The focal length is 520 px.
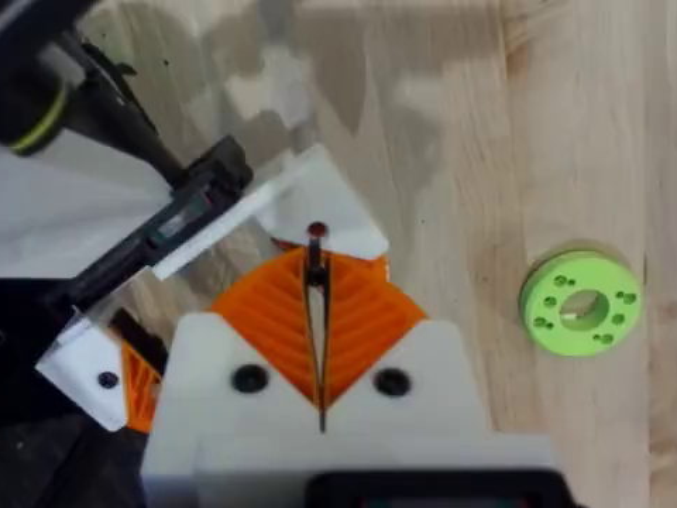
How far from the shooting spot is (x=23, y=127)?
0.324 ft

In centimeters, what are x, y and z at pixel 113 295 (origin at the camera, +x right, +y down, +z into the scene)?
(-11.5, 2.1, 25.7)

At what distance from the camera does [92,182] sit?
158 mm

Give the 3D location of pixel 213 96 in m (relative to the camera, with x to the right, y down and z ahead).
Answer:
(-0.092, -0.115, 0.372)

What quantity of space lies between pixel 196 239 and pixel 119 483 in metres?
1.627

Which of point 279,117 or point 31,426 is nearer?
point 279,117

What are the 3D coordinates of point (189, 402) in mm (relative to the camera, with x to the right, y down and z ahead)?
(-34, 34, 118)

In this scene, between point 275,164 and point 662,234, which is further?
point 662,234

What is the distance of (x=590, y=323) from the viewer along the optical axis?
432mm

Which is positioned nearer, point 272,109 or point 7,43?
point 7,43

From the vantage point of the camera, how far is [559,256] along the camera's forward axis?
1.378ft

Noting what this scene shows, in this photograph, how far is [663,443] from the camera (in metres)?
0.499

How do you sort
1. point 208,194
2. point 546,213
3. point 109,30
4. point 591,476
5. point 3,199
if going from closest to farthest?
point 3,199, point 208,194, point 109,30, point 546,213, point 591,476

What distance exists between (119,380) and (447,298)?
27.4 cm

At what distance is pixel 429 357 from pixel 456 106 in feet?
0.929

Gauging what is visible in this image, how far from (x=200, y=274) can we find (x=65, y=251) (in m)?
0.244

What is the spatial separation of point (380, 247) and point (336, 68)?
7.44 inches

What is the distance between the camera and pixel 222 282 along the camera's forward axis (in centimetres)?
43.2

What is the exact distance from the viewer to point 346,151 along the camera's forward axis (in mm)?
389

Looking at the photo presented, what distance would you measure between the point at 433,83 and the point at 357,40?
0.205 feet

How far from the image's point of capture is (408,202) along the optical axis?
1.328 ft

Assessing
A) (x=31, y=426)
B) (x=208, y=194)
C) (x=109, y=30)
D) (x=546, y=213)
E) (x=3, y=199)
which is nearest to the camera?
(x=3, y=199)

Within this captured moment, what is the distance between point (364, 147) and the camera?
0.388m
